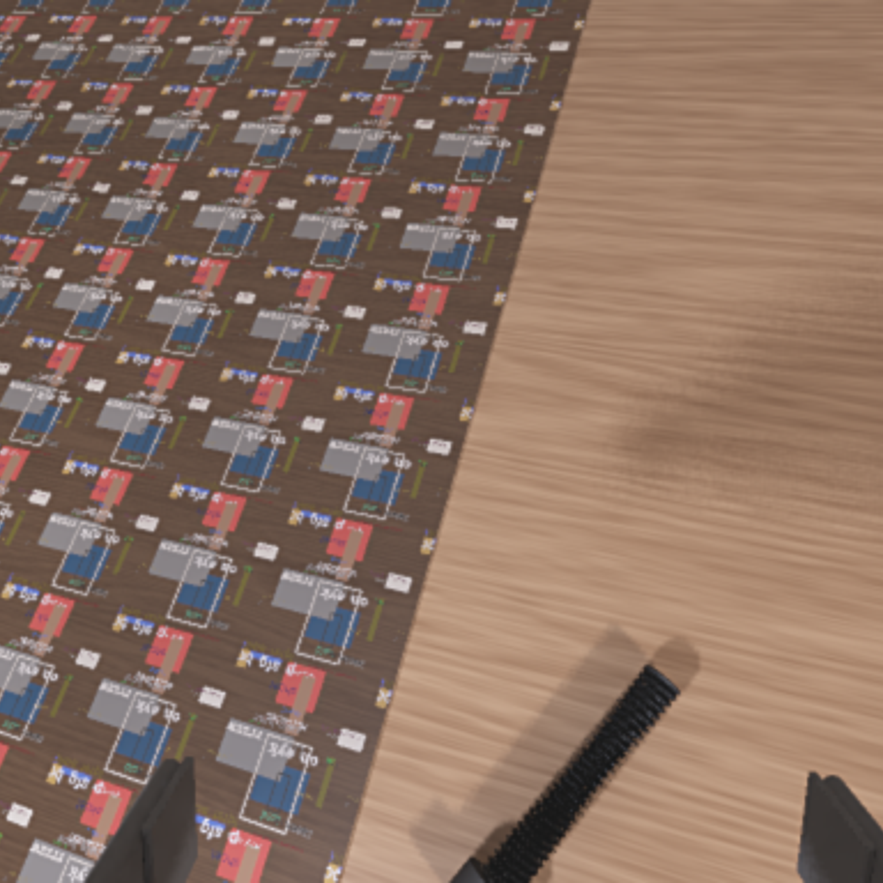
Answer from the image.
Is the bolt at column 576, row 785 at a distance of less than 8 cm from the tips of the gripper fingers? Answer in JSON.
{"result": false}
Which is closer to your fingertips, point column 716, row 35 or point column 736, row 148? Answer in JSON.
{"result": "point column 736, row 148"}
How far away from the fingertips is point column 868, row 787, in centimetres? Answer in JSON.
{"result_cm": 18.2}
